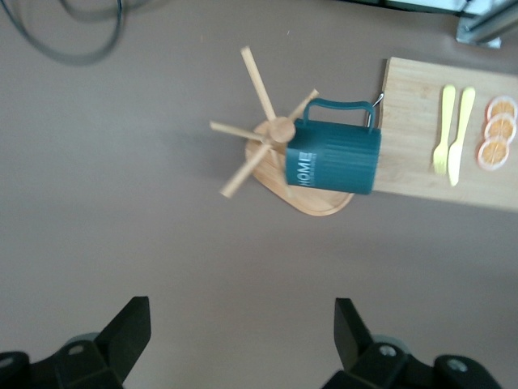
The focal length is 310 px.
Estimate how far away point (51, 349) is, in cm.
61.3
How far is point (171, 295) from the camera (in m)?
0.607
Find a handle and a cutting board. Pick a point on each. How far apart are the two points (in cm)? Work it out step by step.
Handle: at (468, 95), depth ≈ 55.6 cm
Cutting board: at (413, 84), depth ≈ 55.8 cm
Offset across the image ≈ 10.0 cm
Depth offset = 55.8 − 55.6 = 0.2 cm
Straight-line distance = √(offset across the image² + depth offset²) = √(10.0² + 0.2²) = 10.0 cm
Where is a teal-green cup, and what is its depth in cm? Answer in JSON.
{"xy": [329, 156], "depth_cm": 32.5}
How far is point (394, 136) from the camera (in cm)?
56.8
